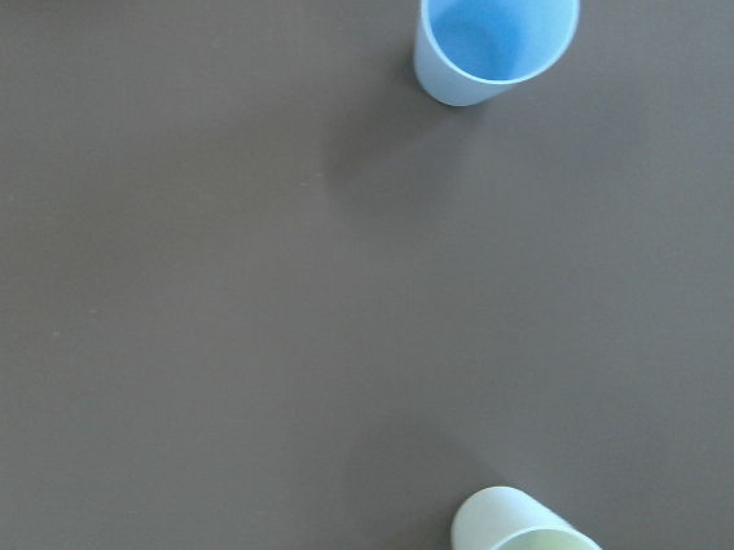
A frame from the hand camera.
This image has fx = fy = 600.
<question>I need to know if point (361, 22) is closer than 20 centimeters to the camera. (yes/no)</question>
<answer>No.</answer>
<question>How far away does point (590, 144) sit from the point where this was shot? [cm] Reply in plain English.</question>
<answer>The image puts point (590, 144) at a depth of 37.0 centimeters.</answer>
<question>How much distance lies between point (644, 1) and point (631, 106), point to point? [cm] Reply in plain English.</question>
<answer>distance from point (644, 1) to point (631, 106) is roughly 6.5 centimeters</answer>
<question>Say the depth of point (631, 106). [cm] Reply in plain English.</question>
<answer>In this image, the depth of point (631, 106) is roughly 37.1 centimeters.</answer>
<question>does the camera sit more than 15 centimeters from point (664, 25)
(yes/no)</question>
<answer>Yes.</answer>
<question>What's the distance from my viewpoint to point (27, 456)? [cm] Reply in plain English.</question>
<answer>The z-distance from the camera to point (27, 456) is 35.0 centimeters.</answer>
